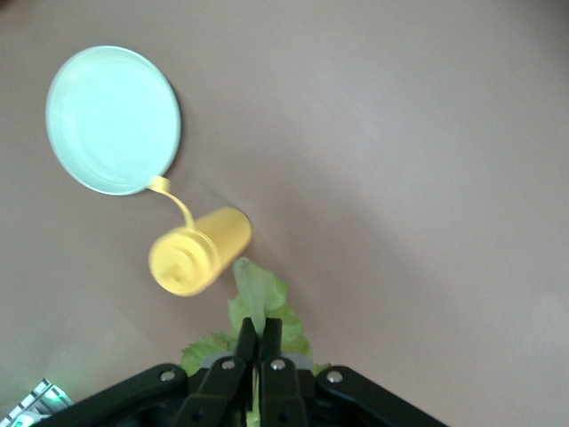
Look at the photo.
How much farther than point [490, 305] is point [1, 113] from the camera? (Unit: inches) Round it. 3 inches
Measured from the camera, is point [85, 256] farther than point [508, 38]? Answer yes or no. Yes
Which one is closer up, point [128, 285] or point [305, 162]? Point [305, 162]
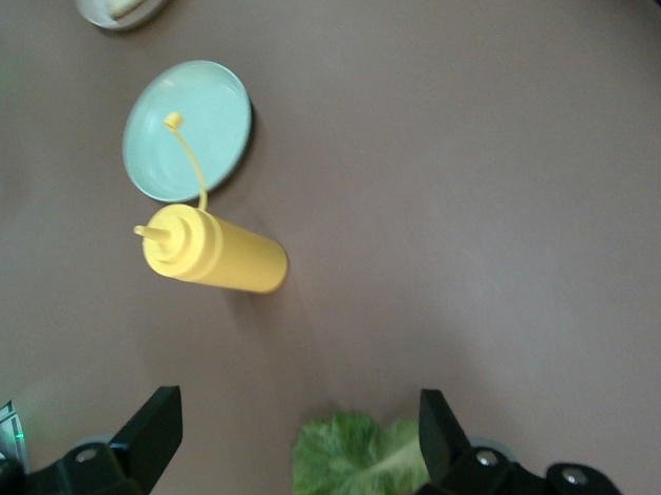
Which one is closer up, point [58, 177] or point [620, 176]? Point [620, 176]
